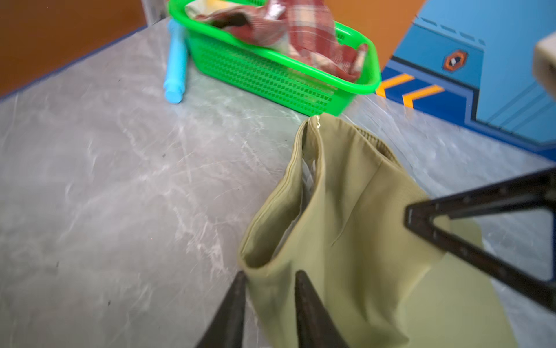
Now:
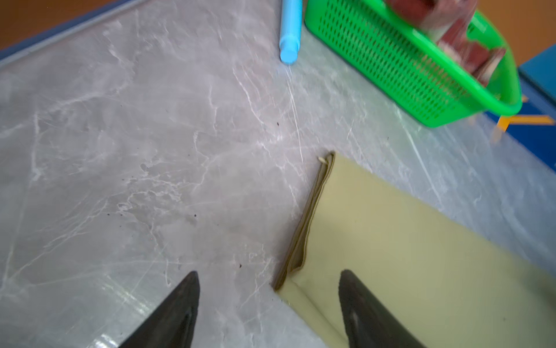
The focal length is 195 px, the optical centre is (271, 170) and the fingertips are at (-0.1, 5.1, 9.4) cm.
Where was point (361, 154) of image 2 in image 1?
[257, 160]
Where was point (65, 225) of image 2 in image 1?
out of view
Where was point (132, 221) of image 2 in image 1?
out of view
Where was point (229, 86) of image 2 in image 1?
[111, 135]
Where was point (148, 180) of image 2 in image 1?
[4, 243]
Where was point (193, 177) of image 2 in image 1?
[60, 227]
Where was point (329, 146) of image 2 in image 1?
[221, 161]
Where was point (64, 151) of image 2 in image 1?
out of view
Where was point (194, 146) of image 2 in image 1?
[65, 198]
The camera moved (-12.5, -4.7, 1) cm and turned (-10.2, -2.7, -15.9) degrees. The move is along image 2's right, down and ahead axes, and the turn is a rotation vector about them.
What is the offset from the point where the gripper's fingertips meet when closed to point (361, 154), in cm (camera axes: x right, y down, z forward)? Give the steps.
Same point in image 1: (257, 160)
Lens distortion: small
Corrected for the turn = (257, 160) rotated by (10.2, 2.7, 15.9) degrees = (274, 123)
Parallax in x = 274 - 361 = -87 px
Pixels from centre = 274 - 271 = 3 px
Depth = (focal length * move right - pixels from centre * move ahead) / parallax = (195 * (-12.5) - 3 * 1) / (-87) = (-2437.5 - 3) / (-87) = -2440.5 / (-87) = 28.1 cm
Right of the camera = (x - centre x) * depth / focal length = (361 - 271) * 28.1 / 195 = 13.0 cm
Down from the camera = (y - centre y) * depth / focal length = (154 - 170) * 28.1 / 195 = -2.3 cm
From the fingertips = (right, down, depth) - fingertips = (13.0, -2.3, 28.1) - (-0.1, 5.1, 9.4) = (13.1, -7.4, 18.7) cm
Between the fingers? no
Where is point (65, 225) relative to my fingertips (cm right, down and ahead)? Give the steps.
Same point in image 1: out of view, so can't triangulate
Depth ~ 15.2 cm
Right of the camera ~ -16.1 cm
Down from the camera ~ 4.0 cm
From the fingertips = (right, down, depth) - fingertips = (-16.1, 4.0, 15.2) - (-0.1, 5.1, 9.4) = (-16.0, -1.1, 5.8) cm
Between the fingers? no
